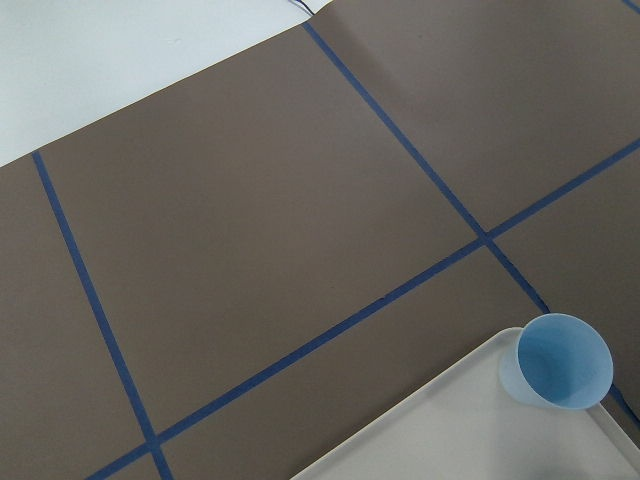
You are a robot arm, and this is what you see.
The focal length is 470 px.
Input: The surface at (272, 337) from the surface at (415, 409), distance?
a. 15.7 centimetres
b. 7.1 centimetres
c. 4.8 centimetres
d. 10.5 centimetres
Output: a.
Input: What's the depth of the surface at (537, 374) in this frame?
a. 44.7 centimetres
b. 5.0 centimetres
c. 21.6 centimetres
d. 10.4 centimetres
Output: a.
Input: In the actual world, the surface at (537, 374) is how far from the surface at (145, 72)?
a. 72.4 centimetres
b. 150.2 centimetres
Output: a.
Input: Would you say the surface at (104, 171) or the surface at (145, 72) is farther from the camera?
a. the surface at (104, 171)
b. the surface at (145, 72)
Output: b.
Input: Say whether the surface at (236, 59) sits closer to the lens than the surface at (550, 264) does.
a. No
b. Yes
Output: a.
